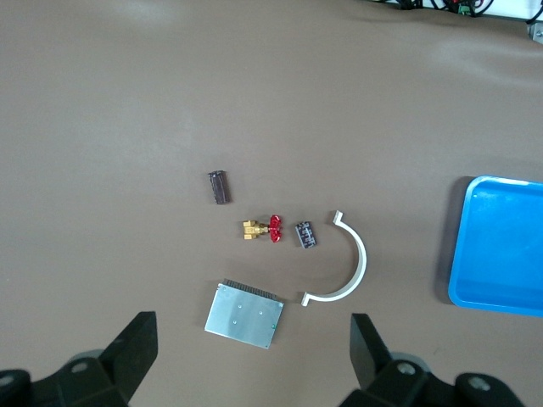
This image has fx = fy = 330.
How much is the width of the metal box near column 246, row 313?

0.130 meters

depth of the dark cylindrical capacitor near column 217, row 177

0.620 meters

